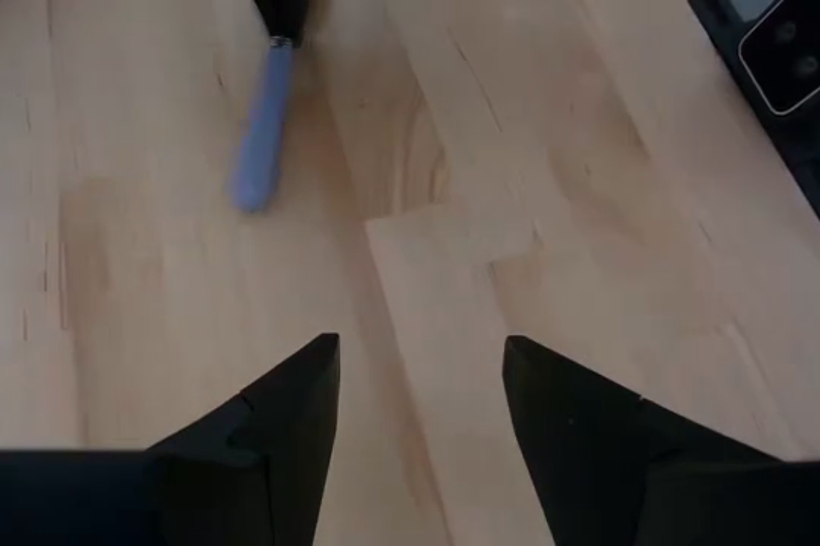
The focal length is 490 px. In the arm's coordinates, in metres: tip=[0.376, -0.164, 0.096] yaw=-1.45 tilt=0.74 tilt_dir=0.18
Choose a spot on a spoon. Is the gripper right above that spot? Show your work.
Spoon: pixel (263, 138)
Going straight down, the gripper lands at: (424, 415)
Offset right in the picture ~ -0.072 m
Offset up in the picture ~ 0.122 m
Picture right, in the arm's axes = (cos(yaw), sin(yaw)) = (cos(-1.45), sin(-1.45)) = (0.121, -0.993)
Picture up, in the arm's axes = (-sin(yaw), cos(yaw)) = (0.993, 0.121)
Move = offset right * picture right + offset up * picture up = -0.072 * (0.121, -0.993) + 0.122 * (0.993, 0.121) = (0.112, 0.086) m
New position = tip + move = (0.376, -0.164) + (0.112, 0.086) = (0.488, -0.078) m
Length of the move = sqrt(0.112**2 + 0.086**2) = 0.141 m
Lined up (within 0.02 m)? 0.141 >= 0.02, so no
